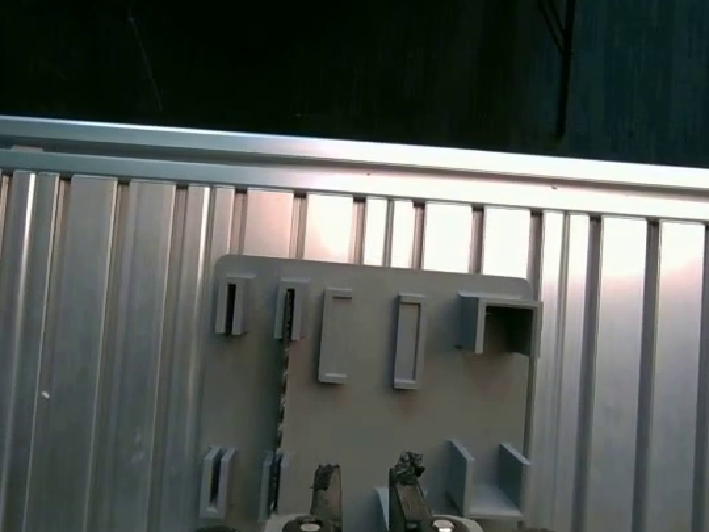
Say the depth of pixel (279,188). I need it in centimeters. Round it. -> ~35 cm
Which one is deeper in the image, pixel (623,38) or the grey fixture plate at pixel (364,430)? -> Pixel (623,38)
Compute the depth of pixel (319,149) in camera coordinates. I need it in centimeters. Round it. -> ~35 cm
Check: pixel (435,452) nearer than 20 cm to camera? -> No
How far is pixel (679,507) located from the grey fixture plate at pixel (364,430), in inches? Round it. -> ~8 in
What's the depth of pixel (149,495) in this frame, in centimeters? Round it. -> ~33 cm
